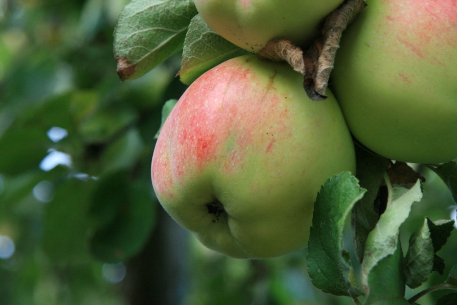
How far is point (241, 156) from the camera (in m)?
0.697
